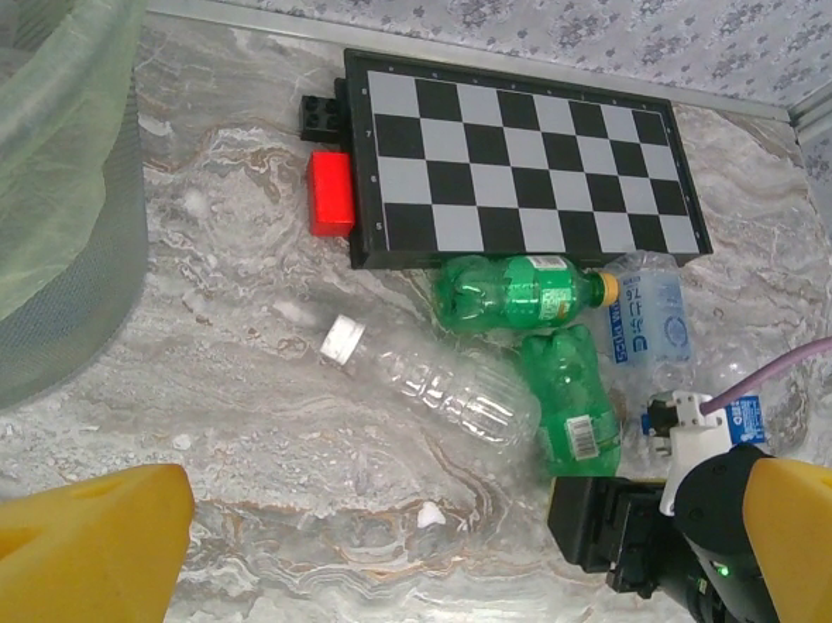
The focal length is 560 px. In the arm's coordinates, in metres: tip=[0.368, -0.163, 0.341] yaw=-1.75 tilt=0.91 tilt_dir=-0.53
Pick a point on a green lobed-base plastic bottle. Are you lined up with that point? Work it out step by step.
Green lobed-base plastic bottle: at (578, 424)
Going straight down, the gripper lands at: (273, 504)
Gap right in the picture: about 0.208 m
Gap up in the picture: about 0.058 m
Picture right, in the arm's axes = (cos(yaw), sin(yaw)) = (cos(-1.75), sin(-1.75)) = (-0.178, -0.984)
Picture up, in the arm's axes = (-sin(yaw), cos(yaw)) = (0.984, -0.178)
Move = gap right * picture right + gap up * picture up = 0.208 * (-0.178, -0.984) + 0.058 * (0.984, -0.178) = (0.020, -0.215) m
Goal = tip + move = (0.368, -0.163) + (0.020, -0.215) = (0.388, -0.378) m
Distance to move = sqrt(0.020^2 + (-0.215)^2) = 0.216 m
Lined up (within 0.02 m)? 0.216 >= 0.02, so no
